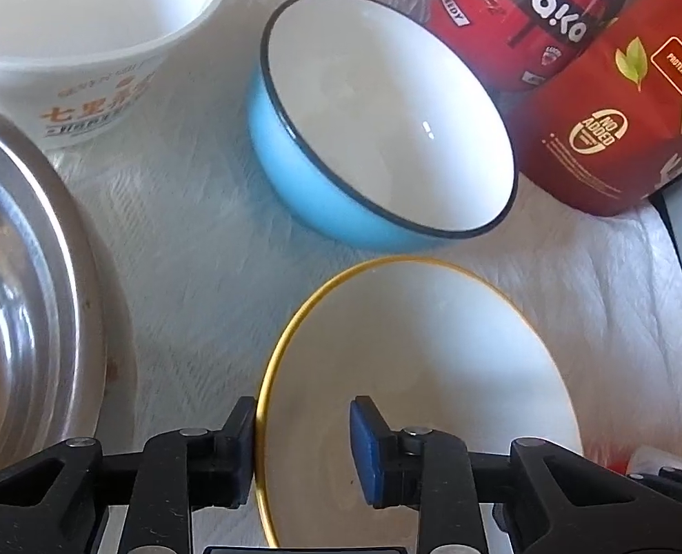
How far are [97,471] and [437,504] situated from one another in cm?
6.0

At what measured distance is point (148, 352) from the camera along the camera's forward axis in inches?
7.69

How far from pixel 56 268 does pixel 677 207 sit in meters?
0.54

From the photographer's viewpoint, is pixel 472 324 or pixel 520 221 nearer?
pixel 472 324

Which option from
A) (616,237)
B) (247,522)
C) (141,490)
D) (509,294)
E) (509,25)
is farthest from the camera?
(616,237)

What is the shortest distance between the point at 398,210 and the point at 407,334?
4.35 inches

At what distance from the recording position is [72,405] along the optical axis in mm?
124

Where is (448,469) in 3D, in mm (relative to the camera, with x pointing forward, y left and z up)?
(87, -20, -34)

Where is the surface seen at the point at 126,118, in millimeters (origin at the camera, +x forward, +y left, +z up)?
(225, 102, 77)

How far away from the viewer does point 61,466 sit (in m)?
0.08

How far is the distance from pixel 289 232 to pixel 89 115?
4.31 inches

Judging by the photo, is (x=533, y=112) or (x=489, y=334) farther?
(x=533, y=112)

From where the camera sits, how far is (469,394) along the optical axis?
0.20m

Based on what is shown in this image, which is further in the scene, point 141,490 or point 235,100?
point 235,100

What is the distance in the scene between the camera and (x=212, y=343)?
0.21 meters

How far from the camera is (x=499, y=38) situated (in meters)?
0.28

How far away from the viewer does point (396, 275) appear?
0.18m

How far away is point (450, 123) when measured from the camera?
0.879 ft

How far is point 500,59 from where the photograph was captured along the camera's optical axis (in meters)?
0.30

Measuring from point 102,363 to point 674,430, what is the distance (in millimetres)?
417

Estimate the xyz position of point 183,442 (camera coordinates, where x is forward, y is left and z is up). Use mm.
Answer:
(93, 30, -32)

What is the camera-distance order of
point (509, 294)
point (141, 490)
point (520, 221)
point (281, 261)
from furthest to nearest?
point (520, 221), point (509, 294), point (281, 261), point (141, 490)

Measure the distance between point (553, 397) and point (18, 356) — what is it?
8.08 inches
